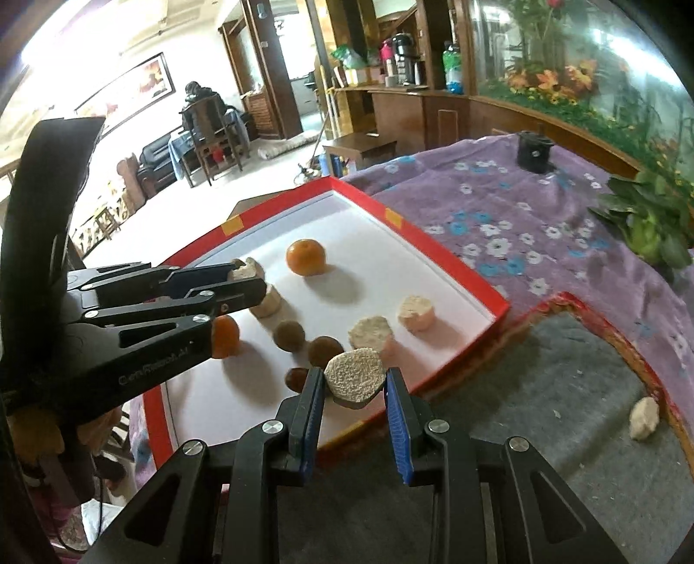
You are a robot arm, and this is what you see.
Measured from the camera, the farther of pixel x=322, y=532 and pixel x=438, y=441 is pixel x=322, y=532.
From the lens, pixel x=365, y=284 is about 22 cm away.
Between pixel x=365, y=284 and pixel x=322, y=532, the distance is 18 cm.
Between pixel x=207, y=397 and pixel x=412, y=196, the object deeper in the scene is pixel x=412, y=196.
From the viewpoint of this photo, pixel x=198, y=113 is 183 cm away.
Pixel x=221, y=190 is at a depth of 232 cm.
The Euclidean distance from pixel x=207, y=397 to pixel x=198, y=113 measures 297 cm.
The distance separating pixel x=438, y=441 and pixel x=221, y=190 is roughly 290 cm.
